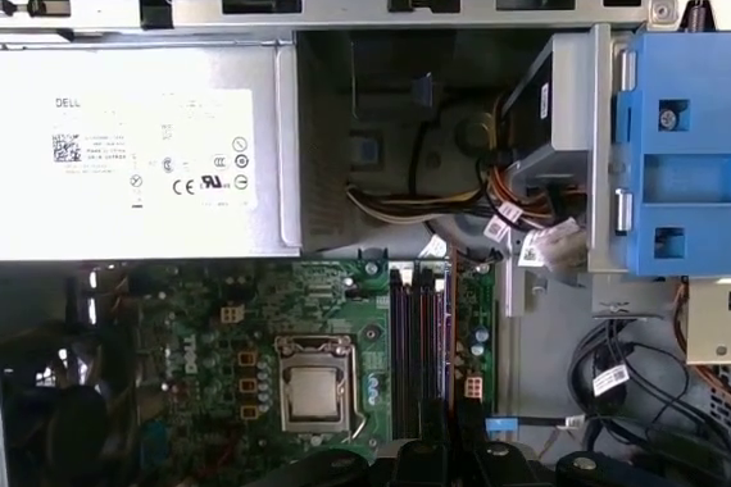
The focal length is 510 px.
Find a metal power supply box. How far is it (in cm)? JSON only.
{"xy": [144, 151], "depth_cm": 18.5}
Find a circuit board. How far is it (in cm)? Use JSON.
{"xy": [266, 353], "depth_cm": 33.8}
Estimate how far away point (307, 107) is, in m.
0.20
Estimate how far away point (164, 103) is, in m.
0.18
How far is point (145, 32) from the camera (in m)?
0.18
